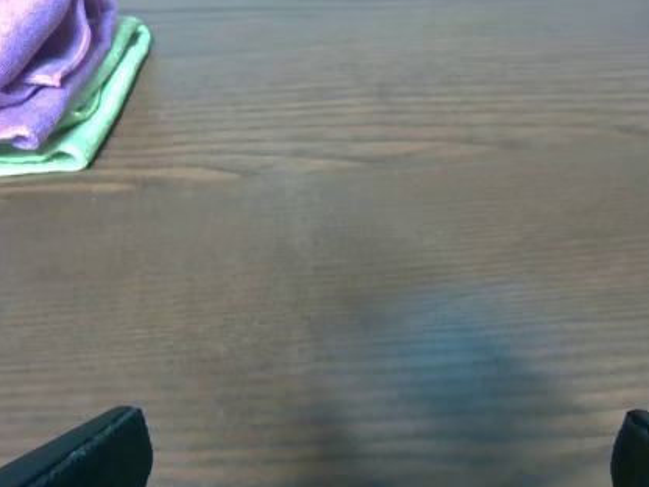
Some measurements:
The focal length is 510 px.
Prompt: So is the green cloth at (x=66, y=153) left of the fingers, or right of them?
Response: left

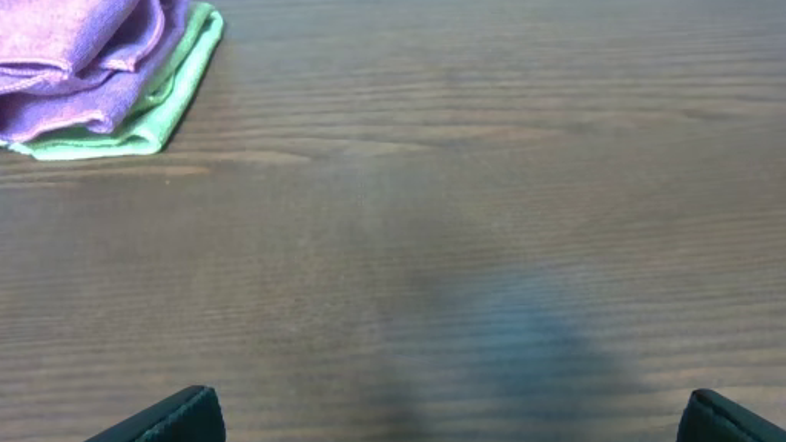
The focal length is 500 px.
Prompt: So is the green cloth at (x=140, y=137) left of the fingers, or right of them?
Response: left

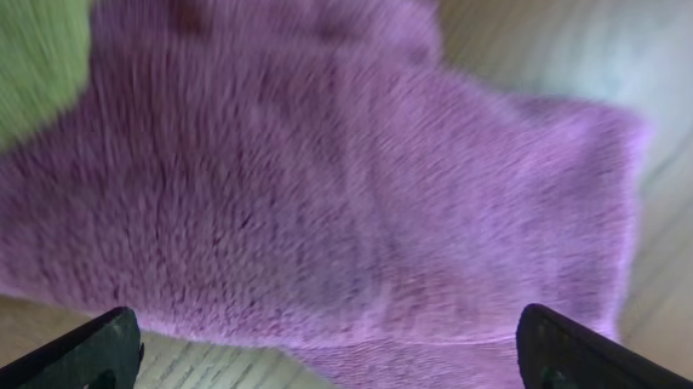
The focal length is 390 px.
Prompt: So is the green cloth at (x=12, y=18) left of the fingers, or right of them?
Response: left

